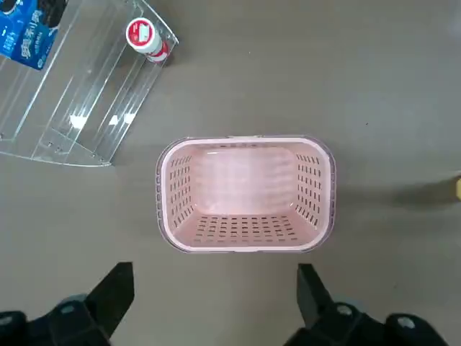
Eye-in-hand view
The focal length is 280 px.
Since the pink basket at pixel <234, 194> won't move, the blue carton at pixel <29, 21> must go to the right in the image to meet it.
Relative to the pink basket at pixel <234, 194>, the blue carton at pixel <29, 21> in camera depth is closer.
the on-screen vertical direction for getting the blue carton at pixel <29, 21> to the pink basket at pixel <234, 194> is down
